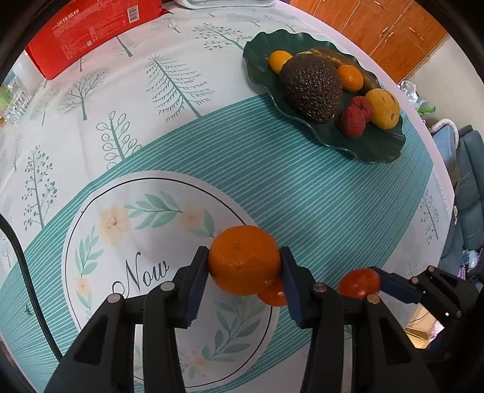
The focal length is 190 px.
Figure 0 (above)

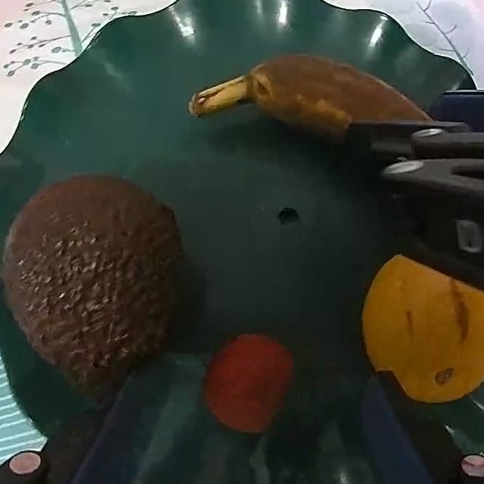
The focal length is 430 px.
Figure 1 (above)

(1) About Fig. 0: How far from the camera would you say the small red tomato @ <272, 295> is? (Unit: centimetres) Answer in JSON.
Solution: {"estimate_cm": 11.3}
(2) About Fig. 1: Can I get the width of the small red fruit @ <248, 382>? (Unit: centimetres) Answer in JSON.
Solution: {"estimate_cm": 2.7}
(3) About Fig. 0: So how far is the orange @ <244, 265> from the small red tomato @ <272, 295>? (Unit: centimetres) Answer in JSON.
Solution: {"estimate_cm": 3.7}
